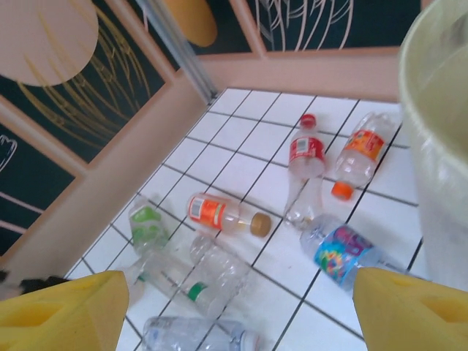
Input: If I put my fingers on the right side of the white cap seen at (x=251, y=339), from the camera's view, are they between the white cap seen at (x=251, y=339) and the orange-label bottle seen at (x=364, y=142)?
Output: Yes
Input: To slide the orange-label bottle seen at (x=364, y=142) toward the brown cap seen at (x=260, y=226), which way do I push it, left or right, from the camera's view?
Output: Left
